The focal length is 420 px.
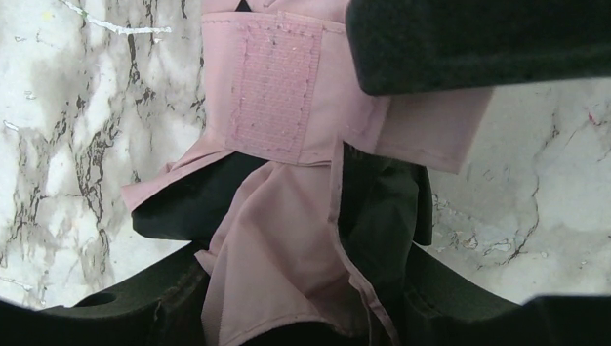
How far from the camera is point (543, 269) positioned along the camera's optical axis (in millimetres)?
146

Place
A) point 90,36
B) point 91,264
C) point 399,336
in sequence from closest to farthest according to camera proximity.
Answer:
point 399,336, point 90,36, point 91,264

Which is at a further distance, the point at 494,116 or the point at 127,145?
the point at 127,145

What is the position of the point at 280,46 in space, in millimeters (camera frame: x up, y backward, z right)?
(26, -86, -5)

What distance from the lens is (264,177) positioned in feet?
0.295

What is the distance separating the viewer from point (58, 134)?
0.555ft

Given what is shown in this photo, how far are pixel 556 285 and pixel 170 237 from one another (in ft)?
0.432

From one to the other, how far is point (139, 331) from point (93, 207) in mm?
131

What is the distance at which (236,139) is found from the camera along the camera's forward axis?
0.092 metres

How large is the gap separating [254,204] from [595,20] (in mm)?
64

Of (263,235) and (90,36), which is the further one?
(90,36)

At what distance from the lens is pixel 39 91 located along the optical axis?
0.165 meters

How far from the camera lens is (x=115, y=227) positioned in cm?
17.8

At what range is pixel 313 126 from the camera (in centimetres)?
8.7

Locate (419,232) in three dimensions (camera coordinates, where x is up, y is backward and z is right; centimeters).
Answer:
(-1.6, -11.4, 3.1)

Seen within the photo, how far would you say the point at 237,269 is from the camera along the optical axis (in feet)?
0.270

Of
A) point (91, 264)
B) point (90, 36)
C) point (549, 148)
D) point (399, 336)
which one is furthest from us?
point (91, 264)

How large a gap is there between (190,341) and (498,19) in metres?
0.078

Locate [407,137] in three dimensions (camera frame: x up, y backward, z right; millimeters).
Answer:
(7, -83, 20)

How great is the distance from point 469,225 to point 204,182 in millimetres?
95

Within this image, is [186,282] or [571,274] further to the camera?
[571,274]

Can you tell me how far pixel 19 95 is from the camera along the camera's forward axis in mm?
167

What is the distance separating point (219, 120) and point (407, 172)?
0.044 meters
